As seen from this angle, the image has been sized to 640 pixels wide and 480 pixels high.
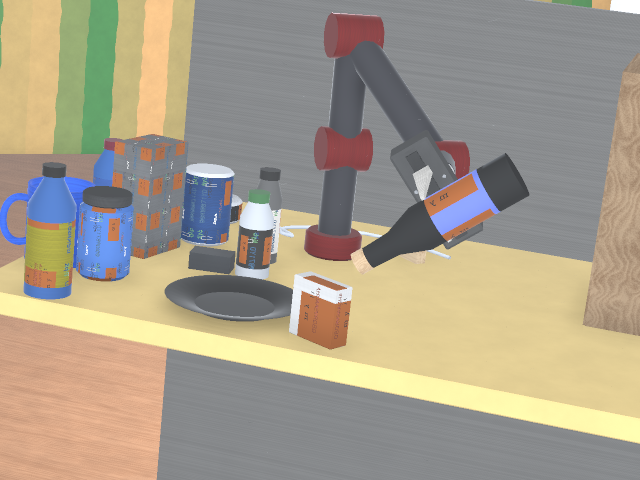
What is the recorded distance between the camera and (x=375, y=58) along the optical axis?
2.088m

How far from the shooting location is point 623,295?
1.961m

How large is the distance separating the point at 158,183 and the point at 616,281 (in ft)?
2.120

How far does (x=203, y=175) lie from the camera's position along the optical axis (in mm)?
2138

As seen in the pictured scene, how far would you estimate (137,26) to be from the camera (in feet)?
17.703

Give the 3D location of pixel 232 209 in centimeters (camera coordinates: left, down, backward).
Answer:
(13.7, -4.8, -229.4)

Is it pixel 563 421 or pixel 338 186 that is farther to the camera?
pixel 338 186

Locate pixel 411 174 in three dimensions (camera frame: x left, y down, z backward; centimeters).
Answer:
(-12.0, -8.6, -192.0)

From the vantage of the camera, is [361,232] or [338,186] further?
[361,232]

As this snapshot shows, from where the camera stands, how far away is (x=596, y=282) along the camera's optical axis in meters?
1.967

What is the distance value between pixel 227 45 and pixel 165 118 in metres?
3.046

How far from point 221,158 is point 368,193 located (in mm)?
272

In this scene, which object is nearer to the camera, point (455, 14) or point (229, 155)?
point (455, 14)

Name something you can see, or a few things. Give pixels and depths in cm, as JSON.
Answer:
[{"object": "jar", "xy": [105, 233], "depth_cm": 193.1}, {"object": "bottle", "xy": [255, 236], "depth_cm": 201.6}]

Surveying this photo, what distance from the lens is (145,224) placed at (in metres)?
2.059

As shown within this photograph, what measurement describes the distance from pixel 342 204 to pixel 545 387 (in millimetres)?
532

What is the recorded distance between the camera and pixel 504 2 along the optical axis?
93.88 inches

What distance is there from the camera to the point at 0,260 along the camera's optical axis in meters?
4.069
